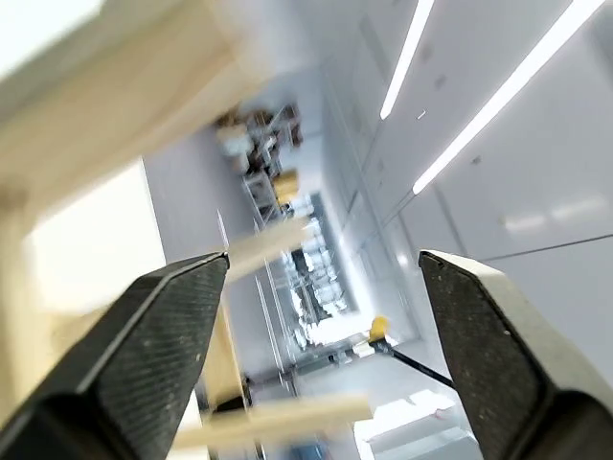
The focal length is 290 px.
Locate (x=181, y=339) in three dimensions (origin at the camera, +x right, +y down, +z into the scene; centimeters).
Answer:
(-3.3, 2.3, 7.2)

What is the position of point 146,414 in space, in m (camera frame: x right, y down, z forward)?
(-0.034, 0.034, 0.059)

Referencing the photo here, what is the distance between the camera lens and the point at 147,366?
60 mm

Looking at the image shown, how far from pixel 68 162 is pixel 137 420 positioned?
0.461 feet

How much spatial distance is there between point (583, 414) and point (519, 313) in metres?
0.019

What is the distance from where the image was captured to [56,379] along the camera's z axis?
0.153 ft

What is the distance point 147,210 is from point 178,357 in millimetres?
470

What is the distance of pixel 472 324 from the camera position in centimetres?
6.8

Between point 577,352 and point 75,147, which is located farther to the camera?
point 75,147

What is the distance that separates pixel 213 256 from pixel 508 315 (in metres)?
0.079

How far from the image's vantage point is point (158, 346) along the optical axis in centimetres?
6.3

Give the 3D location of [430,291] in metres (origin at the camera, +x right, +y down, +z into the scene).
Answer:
(0.038, 0.015, 0.094)

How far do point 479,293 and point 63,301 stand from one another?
0.328 metres

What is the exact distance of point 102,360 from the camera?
0.050 meters

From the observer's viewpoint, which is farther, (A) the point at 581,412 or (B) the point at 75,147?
(B) the point at 75,147

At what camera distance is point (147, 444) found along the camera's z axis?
2.37 inches

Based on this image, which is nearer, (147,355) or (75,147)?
(147,355)

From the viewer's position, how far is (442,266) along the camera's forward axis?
8.5 cm

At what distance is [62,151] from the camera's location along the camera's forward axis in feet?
0.444

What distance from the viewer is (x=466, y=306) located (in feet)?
0.230
